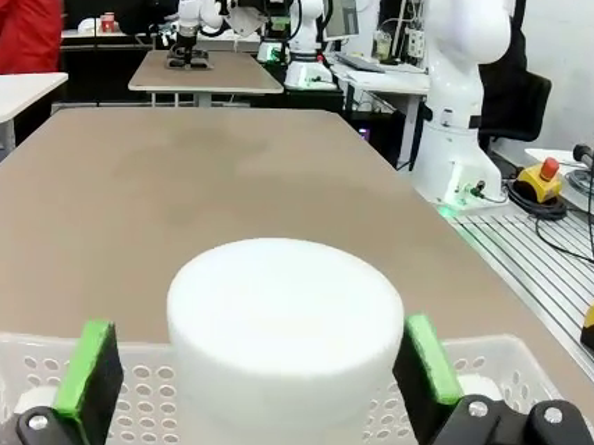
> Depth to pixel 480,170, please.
about 37.6 in
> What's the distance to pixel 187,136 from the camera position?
about 32.4 in
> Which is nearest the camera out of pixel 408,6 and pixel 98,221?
pixel 98,221
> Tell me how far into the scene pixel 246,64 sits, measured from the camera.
about 92.3 in
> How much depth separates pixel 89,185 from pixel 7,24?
about 47.6 in
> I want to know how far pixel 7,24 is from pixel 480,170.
about 77.6 in
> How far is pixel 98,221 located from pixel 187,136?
about 13.7 in
